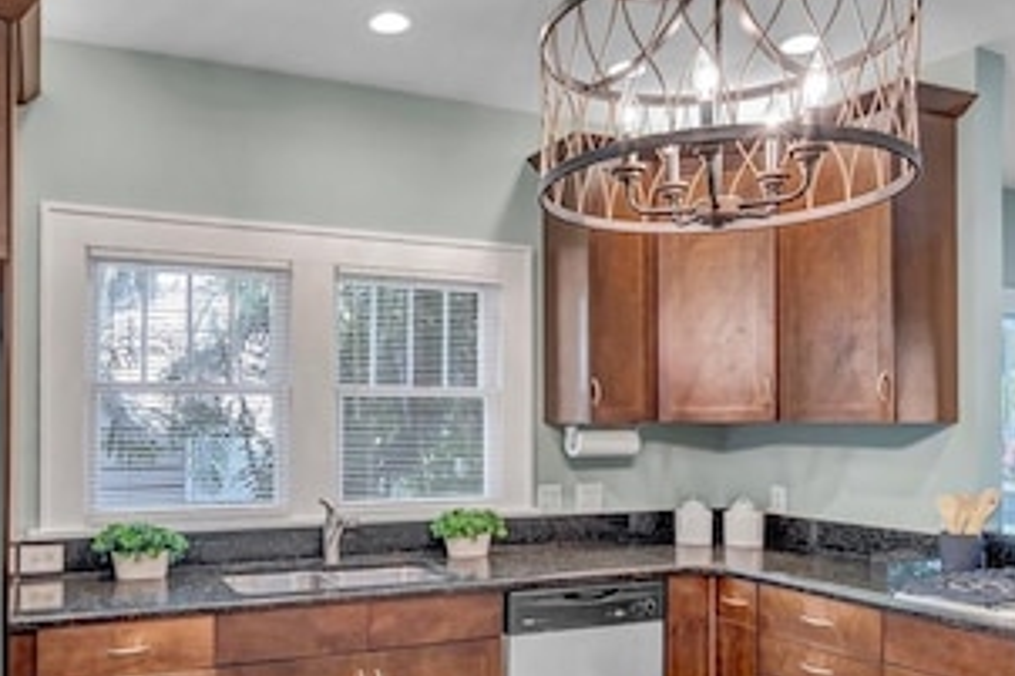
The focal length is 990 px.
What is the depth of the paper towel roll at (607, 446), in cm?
407.0
